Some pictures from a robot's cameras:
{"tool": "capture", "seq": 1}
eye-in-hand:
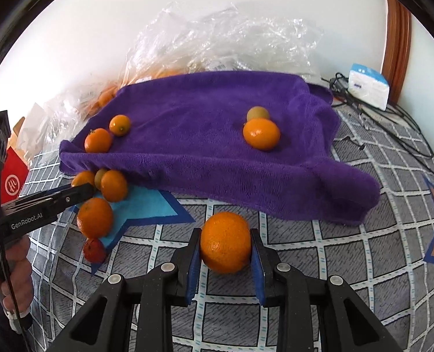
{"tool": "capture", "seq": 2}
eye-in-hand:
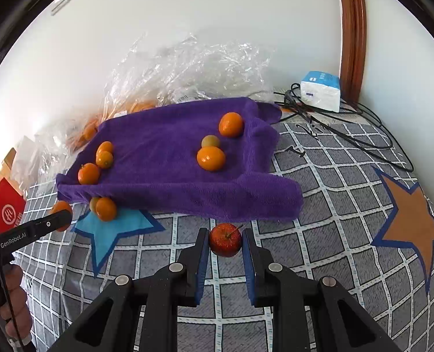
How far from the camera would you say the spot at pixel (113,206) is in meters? 0.200
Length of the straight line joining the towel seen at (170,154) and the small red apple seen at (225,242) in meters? 0.193
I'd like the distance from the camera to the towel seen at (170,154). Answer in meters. 0.266
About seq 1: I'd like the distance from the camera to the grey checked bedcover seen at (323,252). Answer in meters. 0.103
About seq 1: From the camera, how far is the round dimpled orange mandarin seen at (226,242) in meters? 0.090
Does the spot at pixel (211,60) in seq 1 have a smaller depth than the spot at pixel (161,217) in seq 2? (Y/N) N.
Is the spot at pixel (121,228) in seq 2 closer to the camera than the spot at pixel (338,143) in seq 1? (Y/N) N.
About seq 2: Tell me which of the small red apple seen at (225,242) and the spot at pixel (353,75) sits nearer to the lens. small red apple seen at (225,242)
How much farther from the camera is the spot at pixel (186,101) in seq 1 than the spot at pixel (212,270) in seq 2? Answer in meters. 0.120
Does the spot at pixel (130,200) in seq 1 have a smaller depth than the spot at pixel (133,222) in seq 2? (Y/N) Y.
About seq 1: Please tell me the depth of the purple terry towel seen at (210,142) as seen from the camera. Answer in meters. 0.189
